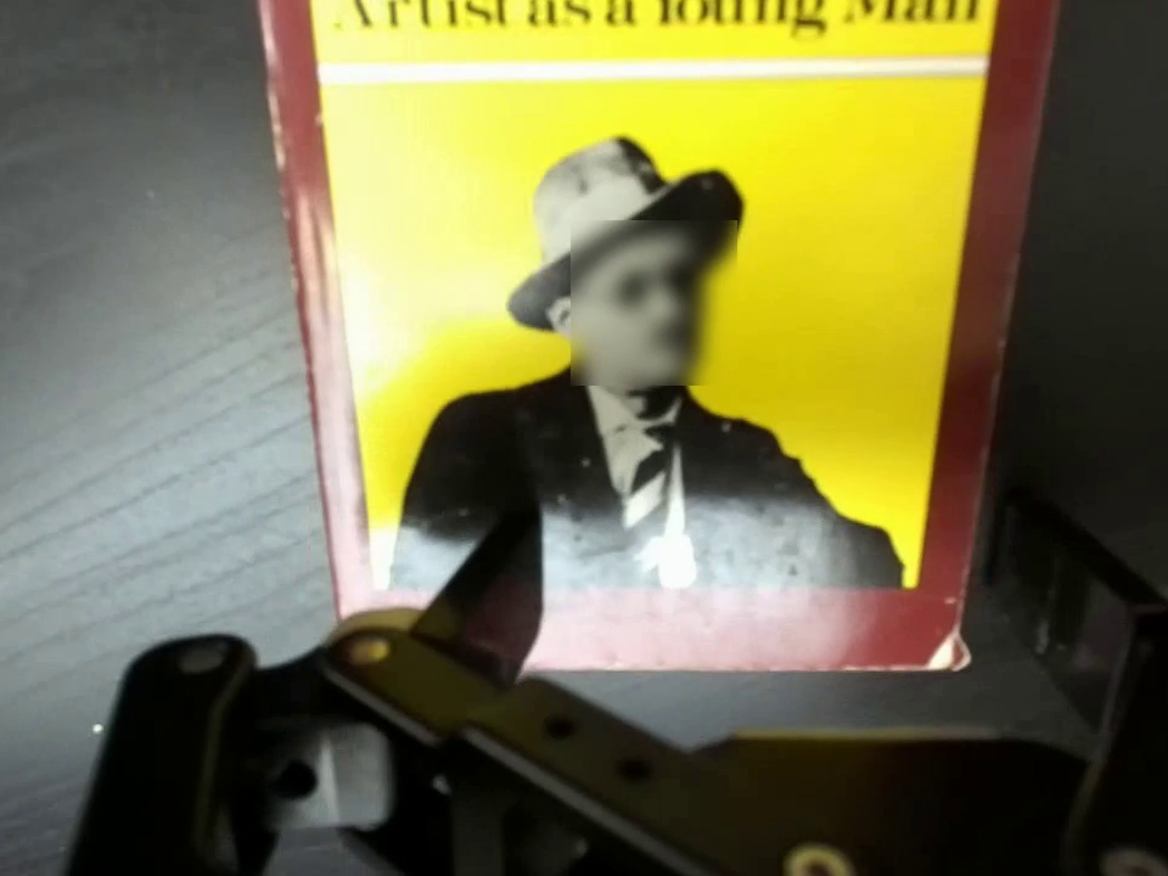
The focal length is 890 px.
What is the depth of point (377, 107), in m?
0.129
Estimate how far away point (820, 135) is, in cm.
13.0
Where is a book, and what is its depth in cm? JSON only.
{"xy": [656, 208], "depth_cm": 13.3}
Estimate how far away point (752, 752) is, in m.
0.091
